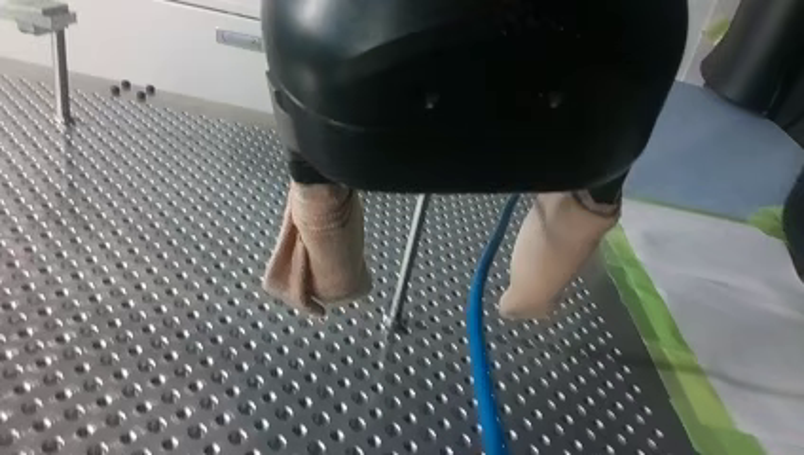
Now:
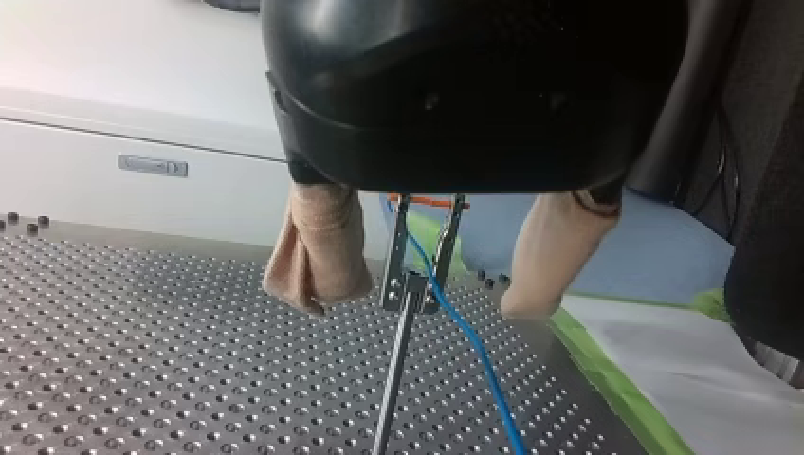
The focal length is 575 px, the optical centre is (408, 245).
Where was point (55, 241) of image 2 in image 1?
[159, 108]
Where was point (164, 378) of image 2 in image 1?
[240, 228]
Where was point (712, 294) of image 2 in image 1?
[773, 211]
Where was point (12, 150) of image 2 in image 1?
[124, 20]
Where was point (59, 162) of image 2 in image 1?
[164, 33]
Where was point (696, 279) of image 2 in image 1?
[764, 195]
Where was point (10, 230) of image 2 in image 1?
[124, 95]
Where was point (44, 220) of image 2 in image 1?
[151, 89]
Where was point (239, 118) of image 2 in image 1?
out of view
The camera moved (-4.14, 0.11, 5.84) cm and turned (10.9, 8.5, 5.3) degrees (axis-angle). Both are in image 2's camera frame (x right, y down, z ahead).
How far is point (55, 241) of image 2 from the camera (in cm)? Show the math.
Match in image 1: (159, 108)
Lens distortion: small
Without the rotation = (159, 108) rotated by (-10.9, -8.5, -5.3) degrees = (50, 242)
Parallax in x = 50 - 55 = -5 px, too small to triangulate
Estimated depth ~ 56.5 cm
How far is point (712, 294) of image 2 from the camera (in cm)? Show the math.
Match in image 1: (773, 211)
Lens distortion: small
Without the rotation = (773, 211) rotated by (-10.9, -8.5, -5.3) degrees = (664, 292)
Parallax in x = 664 - 712 = -48 px
Pixels from centre = 664 - 408 = 256 px
Depth = (focal length * move right - pixels from centre * move ahead) / parallax = (575 * (-4.14) - 256 * 5.84) / (-48) = (-2380.5 - 1495.04) / (-48) = -3875.54 / (-48) = 80.7 cm
